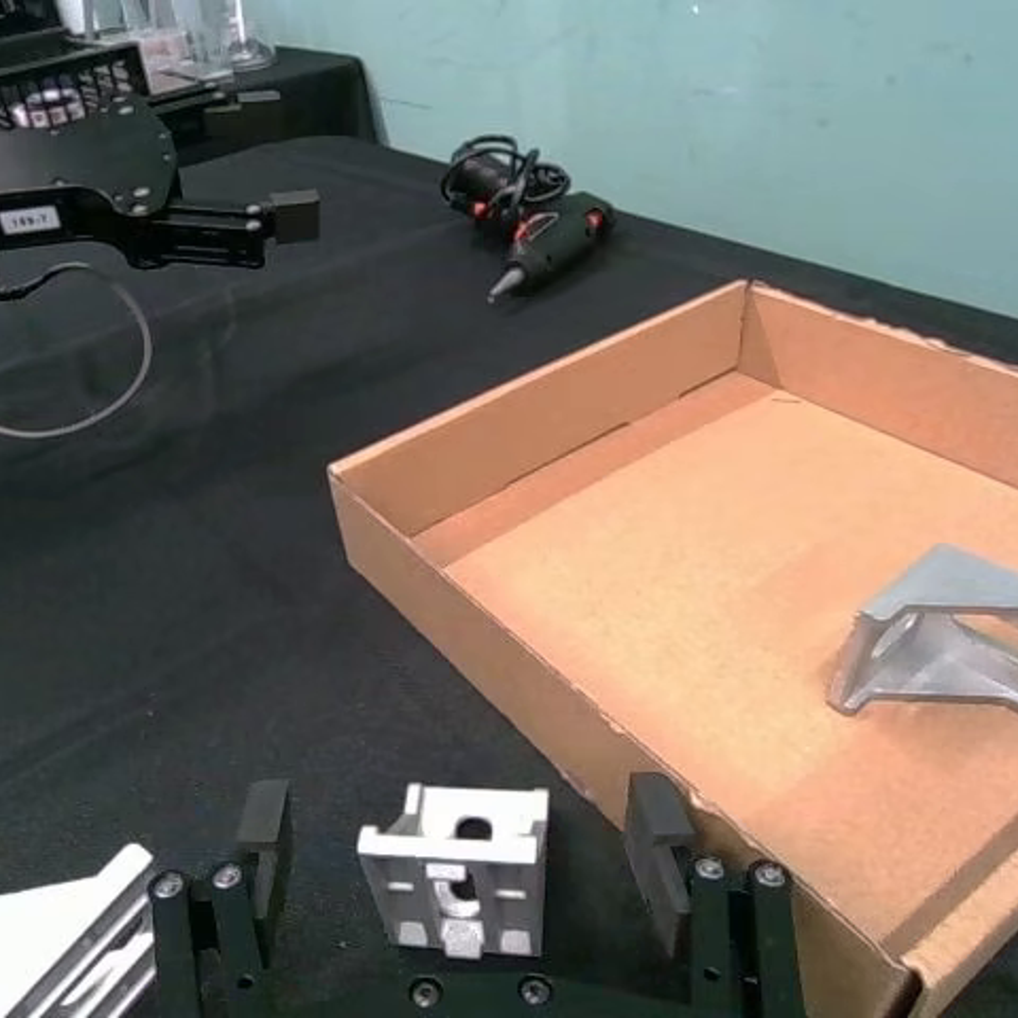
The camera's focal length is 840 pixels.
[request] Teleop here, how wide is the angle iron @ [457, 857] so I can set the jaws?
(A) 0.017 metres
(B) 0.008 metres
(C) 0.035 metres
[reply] (C)
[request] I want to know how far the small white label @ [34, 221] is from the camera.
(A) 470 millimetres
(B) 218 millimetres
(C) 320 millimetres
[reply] (C)
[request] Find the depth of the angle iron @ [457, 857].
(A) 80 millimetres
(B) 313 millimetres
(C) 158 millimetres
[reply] (C)
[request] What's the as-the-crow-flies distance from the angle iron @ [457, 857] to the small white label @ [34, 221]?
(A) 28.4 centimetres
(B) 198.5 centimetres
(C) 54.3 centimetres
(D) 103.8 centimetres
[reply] (A)
